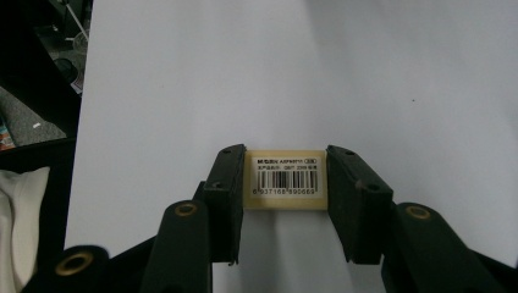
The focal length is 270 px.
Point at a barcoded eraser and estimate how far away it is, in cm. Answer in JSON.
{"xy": [285, 180], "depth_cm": 10.2}
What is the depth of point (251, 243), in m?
0.107
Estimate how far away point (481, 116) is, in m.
0.120
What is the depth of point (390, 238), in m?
0.065
